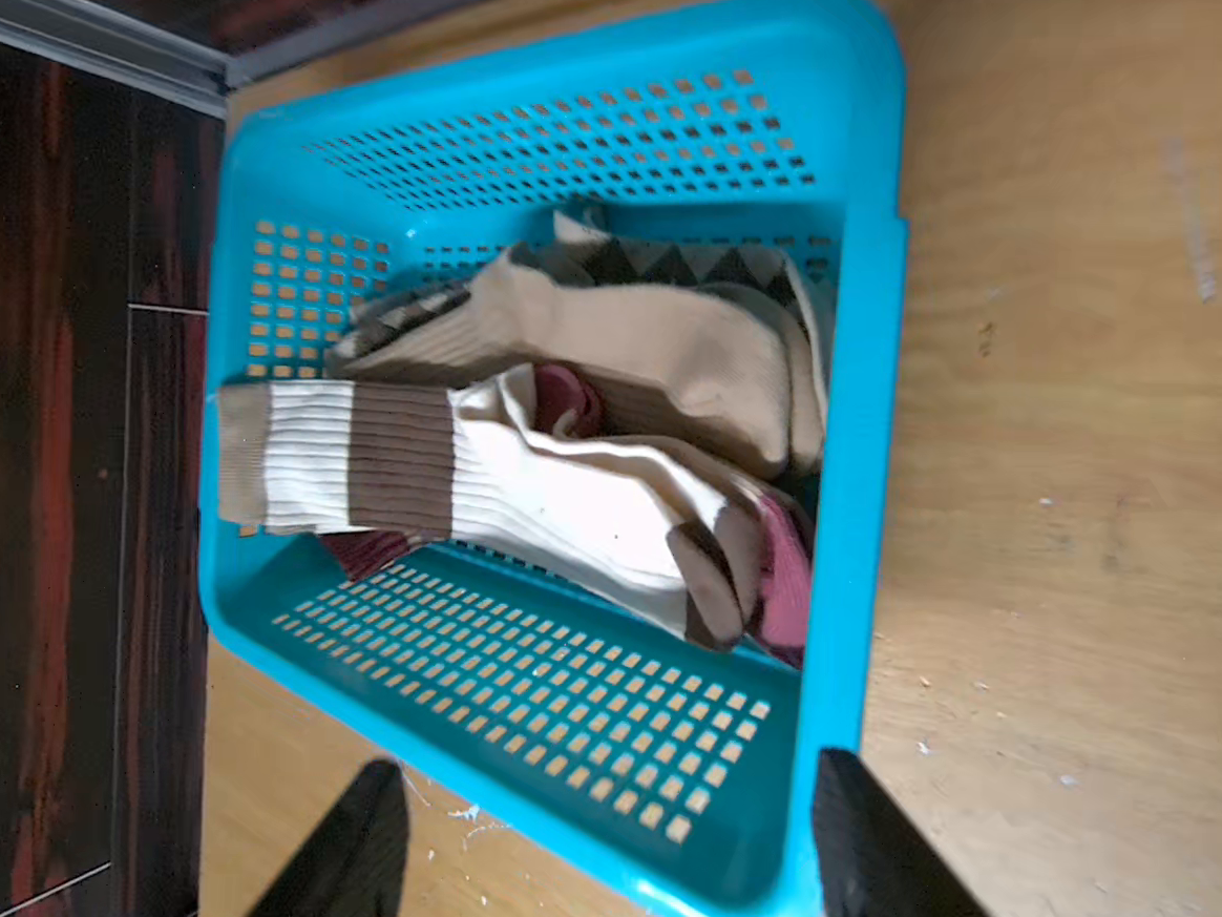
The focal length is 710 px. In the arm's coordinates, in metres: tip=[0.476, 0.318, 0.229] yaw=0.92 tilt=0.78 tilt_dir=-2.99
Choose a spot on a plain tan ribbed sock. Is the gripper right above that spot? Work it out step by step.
Plain tan ribbed sock: pixel (662, 359)
Going straight down, the gripper lands at: (842, 619)
Gap right in the image ≈ -0.091 m
Gap up in the image ≈ 0.074 m
Image right, in the arm's axes = (cos(yaw), sin(yaw)) = (cos(0.92), sin(0.92)) = (0.606, 0.796)
Image up, in the arm's axes = (-sin(yaw), cos(yaw)) = (-0.796, 0.606)
Move = gap right × image right + gap up × image up = -0.091 × (0.606, 0.796) + 0.074 × (-0.796, 0.606) = (-0.114, -0.028) m
Goal = tip + move = (0.476, 0.318) + (-0.114, -0.028) = (0.362, 0.290) m
Length of the move = √((-0.114)² + (-0.028)²) = 0.117 m
Lined up (within 0.02 m)? 0.117 ≥ 0.02, so no
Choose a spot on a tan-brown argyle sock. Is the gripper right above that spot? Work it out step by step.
Tan-brown argyle sock: pixel (685, 263)
Going straight down, the gripper lands at: (842, 619)
Gap right in the image ≈ -0.093 m
Gap up in the image ≈ 0.116 m
Image right, in the arm's axes = (cos(yaw), sin(yaw)) = (cos(0.92), sin(0.92)) = (0.606, 0.796)
Image up, in the arm's axes = (-sin(yaw), cos(yaw)) = (-0.796, 0.606)
Move = gap right × image right + gap up × image up = -0.093 × (0.606, 0.796) + 0.116 × (-0.796, 0.606) = (-0.149, -0.004) m
Goal = tip + move = (0.476, 0.318) + (-0.149, -0.004) = (0.327, 0.314) m
Length of the move = √((-0.149)² + (-0.004)²) = 0.149 m
Lined up (within 0.02 m)? 0.149 ≥ 0.02, so no
